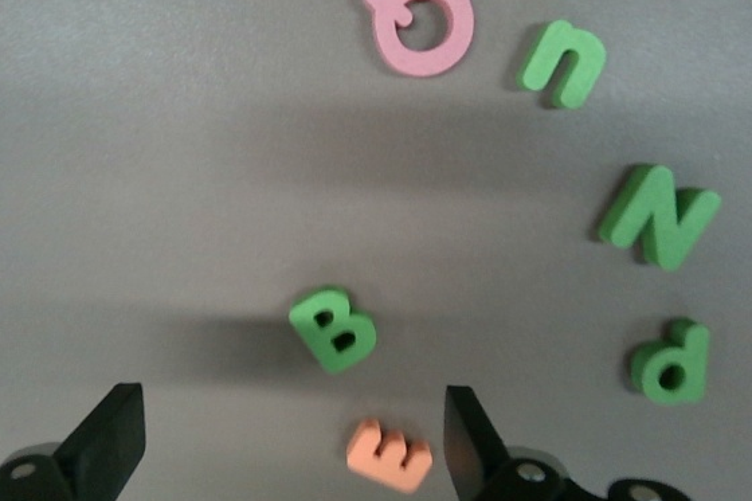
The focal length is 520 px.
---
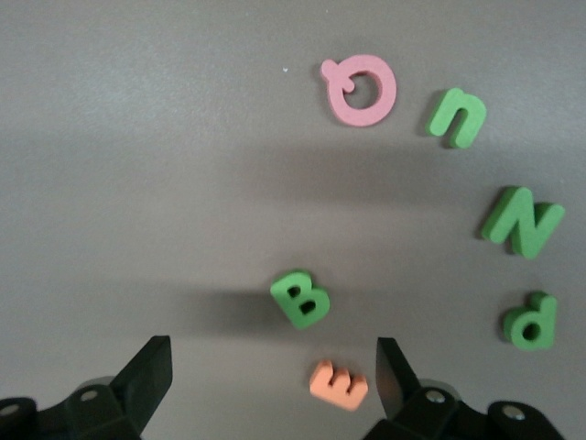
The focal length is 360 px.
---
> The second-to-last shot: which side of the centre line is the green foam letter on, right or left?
right
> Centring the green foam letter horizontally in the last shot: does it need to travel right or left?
left
